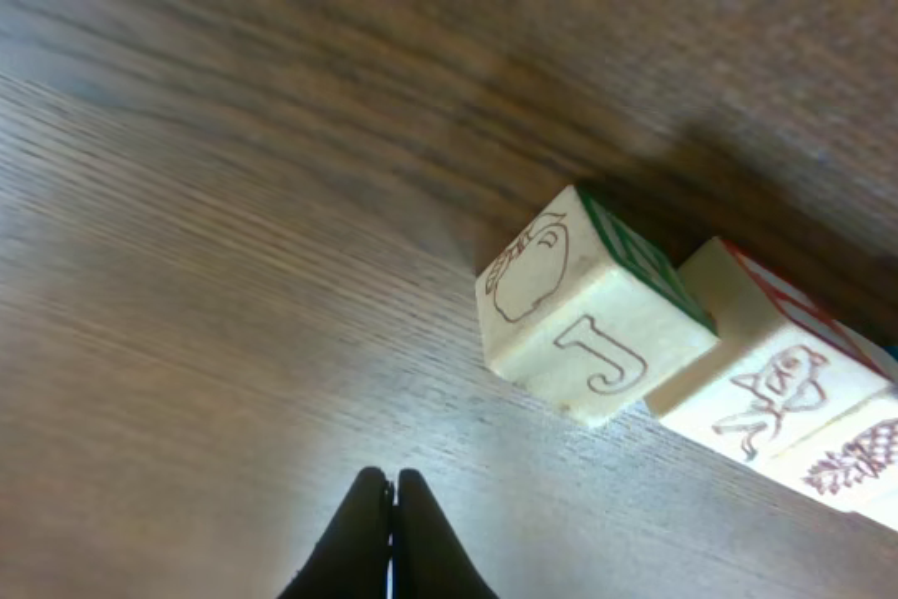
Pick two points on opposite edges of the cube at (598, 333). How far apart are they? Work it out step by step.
Real size ≈ 3.8 cm
Edges: (511, 246), (652, 387)
Size in the image = √((652 − 511)² + (387 − 246)²) = 199 px
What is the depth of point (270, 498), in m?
0.182
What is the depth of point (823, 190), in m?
0.107
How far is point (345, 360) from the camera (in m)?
0.141
